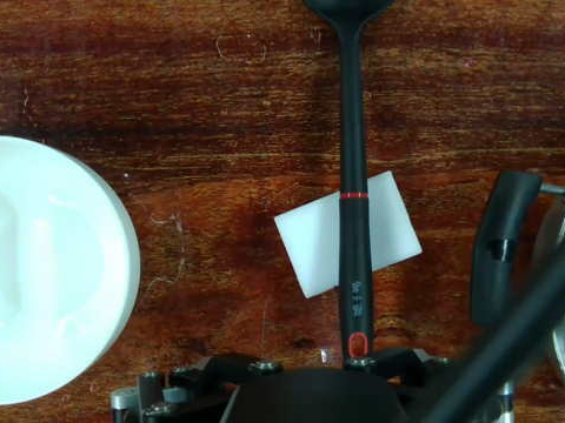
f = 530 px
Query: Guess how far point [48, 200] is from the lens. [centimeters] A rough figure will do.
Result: 44
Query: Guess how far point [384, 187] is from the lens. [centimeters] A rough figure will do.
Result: 42
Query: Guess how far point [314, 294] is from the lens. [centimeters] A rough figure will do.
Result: 42
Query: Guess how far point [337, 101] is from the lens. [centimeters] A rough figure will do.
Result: 45
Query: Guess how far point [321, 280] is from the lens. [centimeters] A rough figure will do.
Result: 42
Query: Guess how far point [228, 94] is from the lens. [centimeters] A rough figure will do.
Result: 45
